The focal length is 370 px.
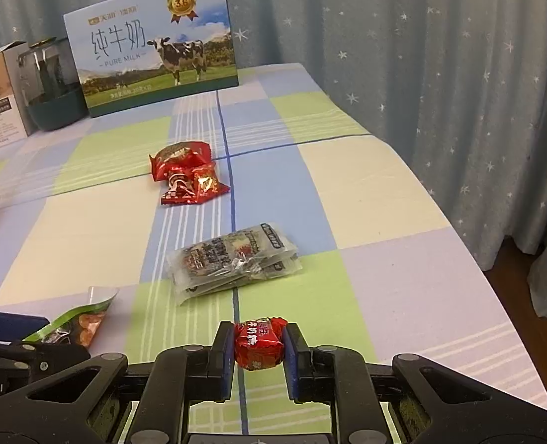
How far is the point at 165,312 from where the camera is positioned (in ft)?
0.769

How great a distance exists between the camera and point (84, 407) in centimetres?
6.0

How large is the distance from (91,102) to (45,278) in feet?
1.378

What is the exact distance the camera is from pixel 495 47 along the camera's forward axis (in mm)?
789

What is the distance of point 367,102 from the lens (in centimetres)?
86.2

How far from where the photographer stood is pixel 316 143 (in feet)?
1.329

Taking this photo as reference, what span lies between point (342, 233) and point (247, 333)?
0.540ft

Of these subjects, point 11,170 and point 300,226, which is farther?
point 11,170

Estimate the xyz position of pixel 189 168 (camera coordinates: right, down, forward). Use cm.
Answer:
(-8.2, -5.3, 35.7)

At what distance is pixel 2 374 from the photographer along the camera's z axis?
118 millimetres

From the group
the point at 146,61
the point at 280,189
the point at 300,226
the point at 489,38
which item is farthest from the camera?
the point at 489,38

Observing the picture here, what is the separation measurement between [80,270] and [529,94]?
1079 millimetres

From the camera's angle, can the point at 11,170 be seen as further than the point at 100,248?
Yes

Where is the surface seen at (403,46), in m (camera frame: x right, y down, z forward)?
(0.330, -0.445, 0.827)

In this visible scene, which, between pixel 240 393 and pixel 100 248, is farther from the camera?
pixel 100 248

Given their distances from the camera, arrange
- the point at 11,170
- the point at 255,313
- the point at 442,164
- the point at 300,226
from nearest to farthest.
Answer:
the point at 255,313 → the point at 300,226 → the point at 11,170 → the point at 442,164

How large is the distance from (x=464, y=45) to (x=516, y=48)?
0.498 ft

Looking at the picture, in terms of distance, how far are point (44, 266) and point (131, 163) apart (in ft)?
0.572

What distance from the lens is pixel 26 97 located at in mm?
538

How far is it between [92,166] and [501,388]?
0.469m

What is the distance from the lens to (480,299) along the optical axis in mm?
214

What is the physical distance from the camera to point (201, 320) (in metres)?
0.227

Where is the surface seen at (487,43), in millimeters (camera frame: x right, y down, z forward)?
(578, -488, 798)
